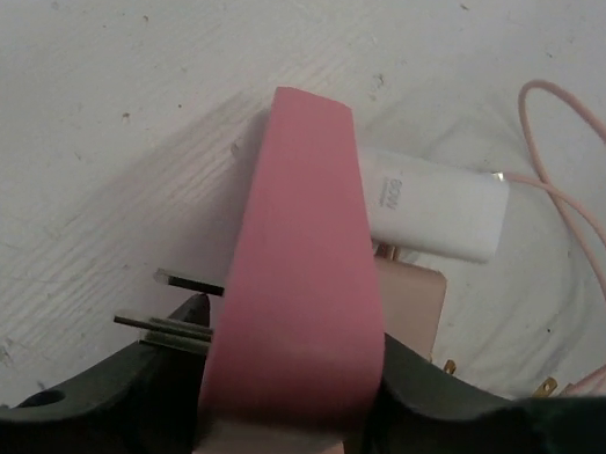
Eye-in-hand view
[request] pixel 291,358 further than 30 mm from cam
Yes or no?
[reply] Yes.
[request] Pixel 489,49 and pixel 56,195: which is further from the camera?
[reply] pixel 489,49
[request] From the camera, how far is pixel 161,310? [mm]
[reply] 184
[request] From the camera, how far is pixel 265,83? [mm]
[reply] 194
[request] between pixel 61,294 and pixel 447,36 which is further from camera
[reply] pixel 447,36
